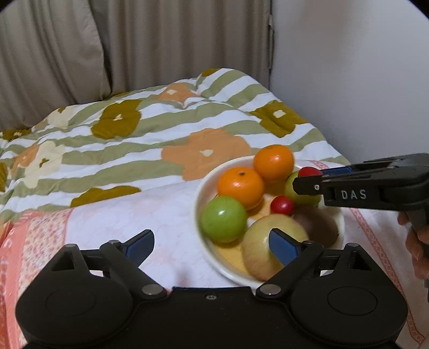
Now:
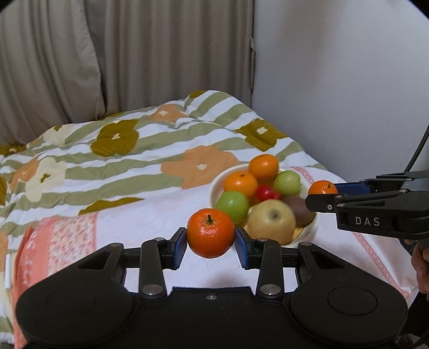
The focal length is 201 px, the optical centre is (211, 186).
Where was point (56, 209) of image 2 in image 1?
[50, 197]
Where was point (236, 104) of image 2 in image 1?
[251, 83]
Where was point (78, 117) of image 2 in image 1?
[82, 98]
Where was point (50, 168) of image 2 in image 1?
[48, 153]
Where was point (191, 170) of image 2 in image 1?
[195, 156]
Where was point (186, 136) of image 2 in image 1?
[193, 118]
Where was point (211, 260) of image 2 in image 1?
hidden
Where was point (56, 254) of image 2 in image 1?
[28, 255]
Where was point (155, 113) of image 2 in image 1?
[163, 92]
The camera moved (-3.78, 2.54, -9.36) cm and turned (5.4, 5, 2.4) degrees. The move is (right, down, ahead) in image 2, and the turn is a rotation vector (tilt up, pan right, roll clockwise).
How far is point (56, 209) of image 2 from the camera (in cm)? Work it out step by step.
Match in image 1: (50, 197)
Lens distortion: too large to triangulate
Depth ≈ 57.7 cm
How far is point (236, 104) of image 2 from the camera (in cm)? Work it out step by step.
Match in image 1: (251, 83)
Lens distortion: too large to triangulate
Depth ≈ 104.5 cm
